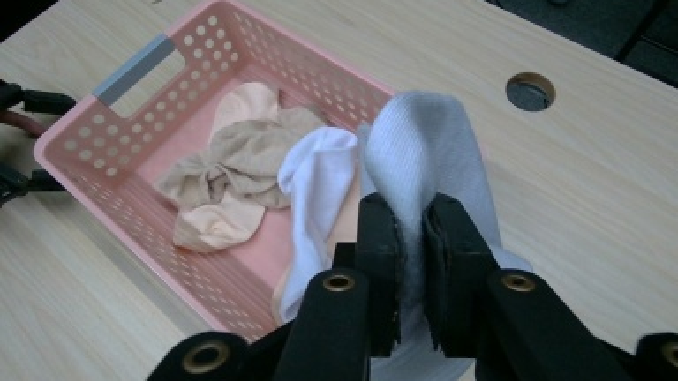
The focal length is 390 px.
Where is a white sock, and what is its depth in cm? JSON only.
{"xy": [318, 168], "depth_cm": 32.4}
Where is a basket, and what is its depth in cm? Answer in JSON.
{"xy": [105, 150], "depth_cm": 34.0}
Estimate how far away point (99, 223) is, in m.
0.362
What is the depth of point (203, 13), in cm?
34.8
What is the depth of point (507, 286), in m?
0.070
